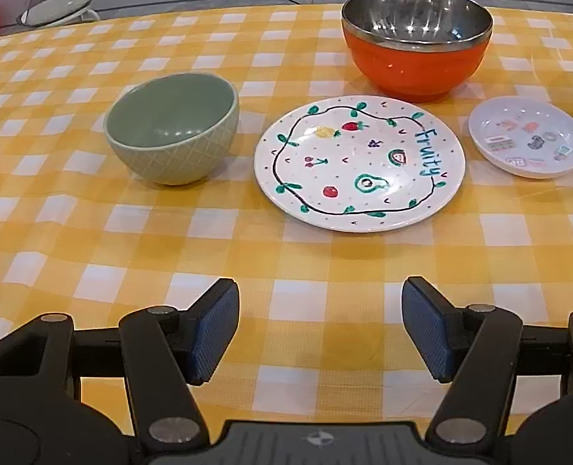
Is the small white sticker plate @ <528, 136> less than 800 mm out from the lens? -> Yes
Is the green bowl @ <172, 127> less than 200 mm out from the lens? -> No
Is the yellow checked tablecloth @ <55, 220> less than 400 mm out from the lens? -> Yes
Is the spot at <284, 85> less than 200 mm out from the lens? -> No
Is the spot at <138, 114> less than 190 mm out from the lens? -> No
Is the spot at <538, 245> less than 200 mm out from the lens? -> No
